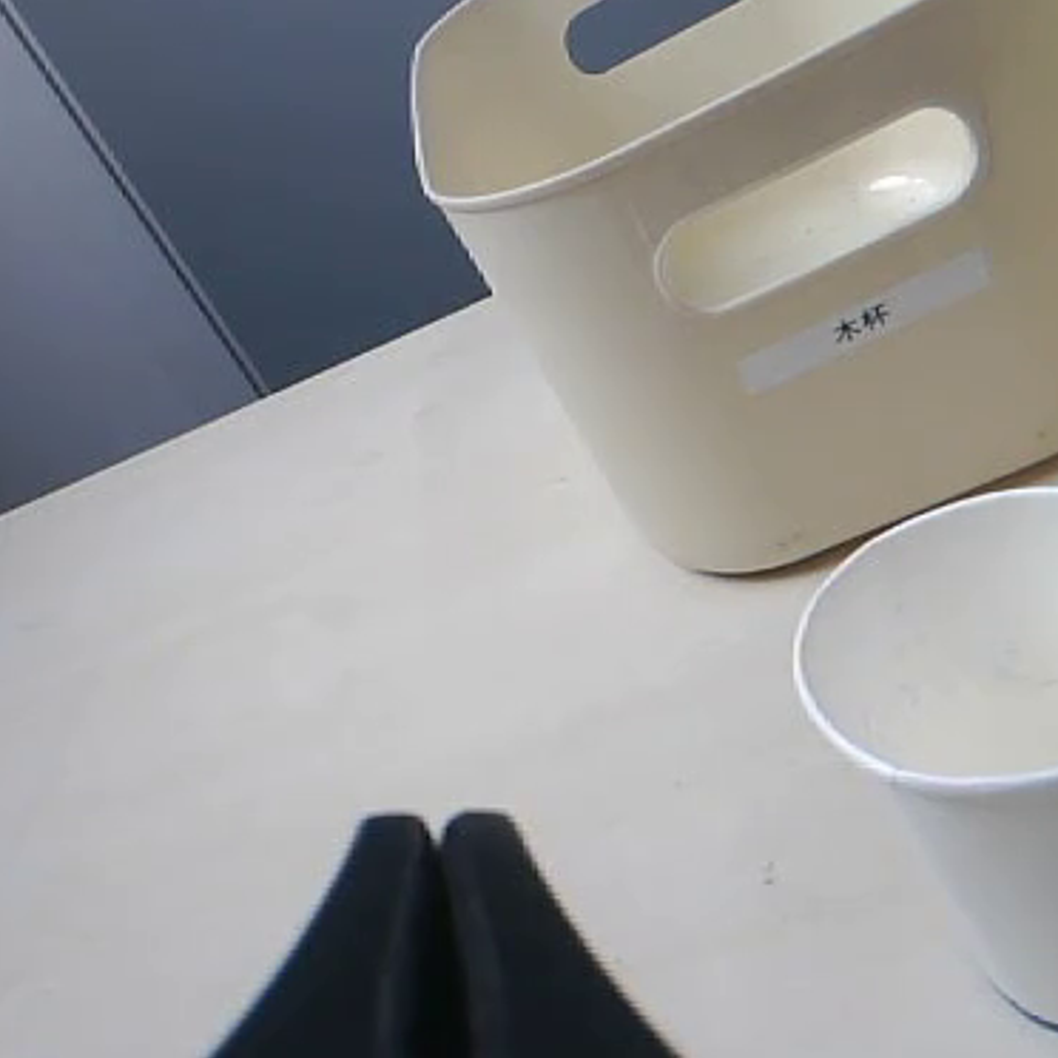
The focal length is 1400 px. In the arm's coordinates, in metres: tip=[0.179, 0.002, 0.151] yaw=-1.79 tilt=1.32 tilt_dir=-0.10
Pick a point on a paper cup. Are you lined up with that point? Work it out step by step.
Paper cup: pixel (1050, 740)
Going straight down, the gripper lands: below the image
Error right in the image ≈ 0.071 m
Error up in the image ≈ 0.140 m
Image right, in the arm's axes = (cos(yaw), sin(yaw)) = (cos(-1.79), sin(-1.79)) = (-0.217, -0.976)
Image up, in the arm's axes = (-sin(yaw), cos(yaw)) = (0.976, -0.217)
Move = error right × image right + error up × image up = 0.071 × (-0.217, -0.976) + 0.140 × (0.976, -0.217) = (0.121, -0.100) m
Target = tip + move = (0.179, 0.002) + (0.121, -0.100) = (0.300, -0.098) m
Length of the move = √(0.121² + (-0.100)²) = 0.157 m
Lined up (within 0.02 m)? 0.157 ≥ 0.02, so no
